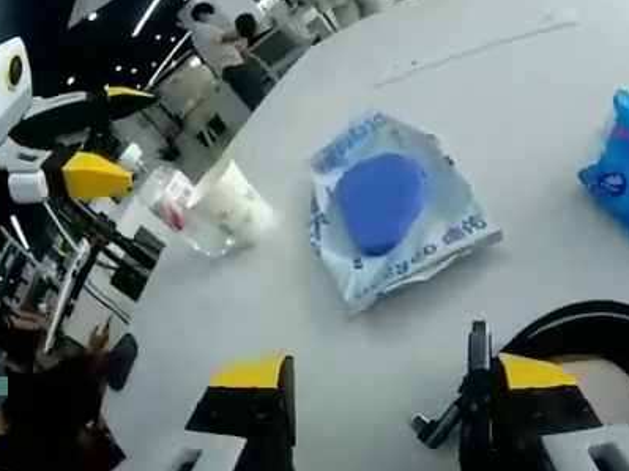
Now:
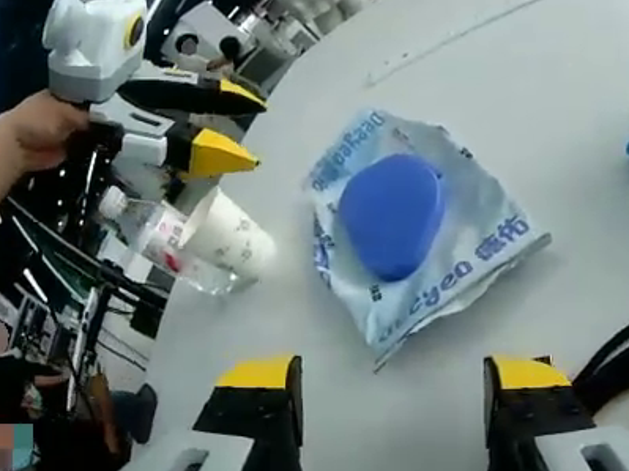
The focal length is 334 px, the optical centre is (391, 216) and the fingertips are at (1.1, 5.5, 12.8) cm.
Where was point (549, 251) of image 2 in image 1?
[500, 245]
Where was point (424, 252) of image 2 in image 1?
[402, 235]
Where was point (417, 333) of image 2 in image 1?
[387, 293]
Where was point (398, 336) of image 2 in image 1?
[371, 295]
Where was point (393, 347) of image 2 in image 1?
[366, 303]
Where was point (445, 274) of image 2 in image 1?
[415, 252]
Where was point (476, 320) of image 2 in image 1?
[435, 288]
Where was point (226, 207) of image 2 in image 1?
[236, 176]
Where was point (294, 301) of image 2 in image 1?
[284, 264]
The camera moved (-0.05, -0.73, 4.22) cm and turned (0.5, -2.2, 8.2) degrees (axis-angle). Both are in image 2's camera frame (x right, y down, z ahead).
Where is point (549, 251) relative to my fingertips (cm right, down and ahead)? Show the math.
Match in image 1: (500, 245)
Lens distortion: too large to triangulate
Depth by eye ≈ 14.7 cm
Right of the camera ≈ 7.6 cm
Down from the camera ≈ 1.7 cm
From the fingertips = (right, down, depth) - fingertips = (7.6, 1.7, 14.7) - (1.1, 5.5, 12.8) = (6.5, -3.8, 1.9) cm
Between the fingers? no
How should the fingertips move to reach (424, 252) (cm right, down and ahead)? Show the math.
Match in image 1: (402, 235)
Lens distortion: small
With the camera's turn undone = (402, 235) rotated by (-0.5, 2.2, -8.2) degrees = (418, 235)
Disparity in y = 235 - 252 = -17 px
Pixels from centre = 235 - 216 = 19 px
Depth = (focal length × move down - pixels from centre × move ahead) / disparity = (334 × (-0.73) - 19 × 4.22) / (-17) = (-243.82 - 80.18) / (-17) = -324 / (-17) = 19.1 cm
Right of the camera = (x - centre x) × depth / focal length = (424 - 391) × 19.1 / 334 = 1.9 cm
Down from the camera = (y - centre y) × depth / focal length = (252 - 216) × 19.1 / 334 = 2.1 cm
From the fingertips = (right, down, depth) - fingertips = (1.9, 2.1, 19.1) - (1.1, 5.5, 12.8) = (0.8, -3.4, 6.3) cm
Between the fingers? no
